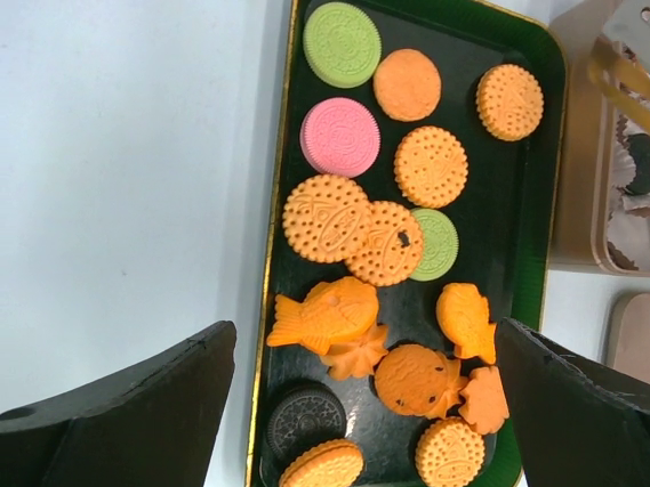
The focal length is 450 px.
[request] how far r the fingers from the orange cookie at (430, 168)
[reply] 14.7 cm from the fingertips.
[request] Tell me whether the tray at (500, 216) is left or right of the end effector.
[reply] I'd say right.
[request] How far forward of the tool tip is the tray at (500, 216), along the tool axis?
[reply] It's 14.1 cm.
